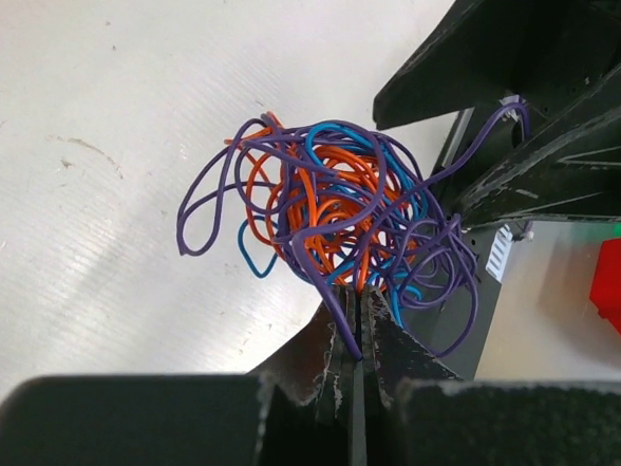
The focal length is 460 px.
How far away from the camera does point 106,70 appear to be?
30.7cm

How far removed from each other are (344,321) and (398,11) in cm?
45.1

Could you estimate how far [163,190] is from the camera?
0.310m

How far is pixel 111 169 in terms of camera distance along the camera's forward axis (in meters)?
0.297

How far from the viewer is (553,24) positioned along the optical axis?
0.174 m

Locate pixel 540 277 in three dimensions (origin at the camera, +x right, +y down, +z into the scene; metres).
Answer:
(0.277, 0.054, 0.522)

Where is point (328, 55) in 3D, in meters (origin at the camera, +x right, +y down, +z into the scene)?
(0.016, -0.157, 0.406)

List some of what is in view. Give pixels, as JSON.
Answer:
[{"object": "ball", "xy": [332, 209]}]

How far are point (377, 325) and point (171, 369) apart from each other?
0.225 metres

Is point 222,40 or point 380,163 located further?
point 222,40

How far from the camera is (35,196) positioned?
0.274m

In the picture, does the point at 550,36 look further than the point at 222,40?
No

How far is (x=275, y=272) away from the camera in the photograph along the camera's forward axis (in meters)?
0.341

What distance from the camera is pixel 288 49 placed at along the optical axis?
384 millimetres

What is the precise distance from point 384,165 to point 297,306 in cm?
21.2

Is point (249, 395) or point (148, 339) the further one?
point (148, 339)

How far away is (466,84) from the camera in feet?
0.625

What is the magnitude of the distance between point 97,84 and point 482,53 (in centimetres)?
23.8
